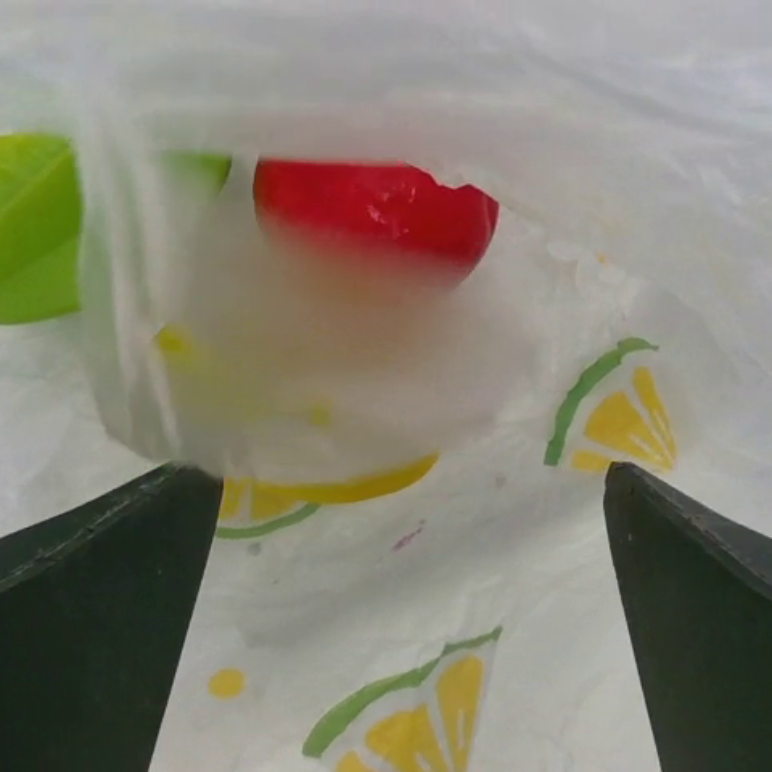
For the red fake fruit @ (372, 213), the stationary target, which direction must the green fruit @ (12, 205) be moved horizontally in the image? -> right
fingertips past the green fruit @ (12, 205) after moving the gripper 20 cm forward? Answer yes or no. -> yes
